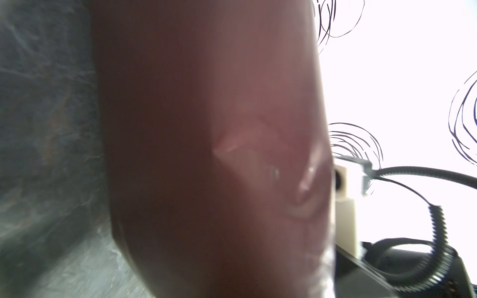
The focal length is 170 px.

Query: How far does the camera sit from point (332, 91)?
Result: 56.2 cm
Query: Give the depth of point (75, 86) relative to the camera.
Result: 7.0 cm
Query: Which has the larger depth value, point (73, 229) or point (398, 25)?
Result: point (398, 25)
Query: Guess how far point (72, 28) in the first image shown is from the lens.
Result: 6.7 cm
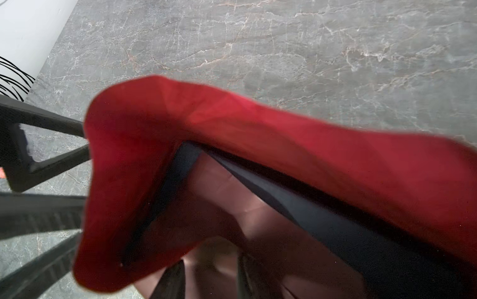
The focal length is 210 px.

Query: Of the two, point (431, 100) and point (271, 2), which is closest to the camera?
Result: point (431, 100)
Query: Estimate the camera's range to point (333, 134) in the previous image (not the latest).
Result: 59.2 cm
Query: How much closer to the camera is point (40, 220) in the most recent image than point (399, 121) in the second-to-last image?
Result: 46.4 cm
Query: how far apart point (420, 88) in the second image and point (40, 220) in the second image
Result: 30.0 cm
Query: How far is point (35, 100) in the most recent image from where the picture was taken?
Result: 40.0 cm
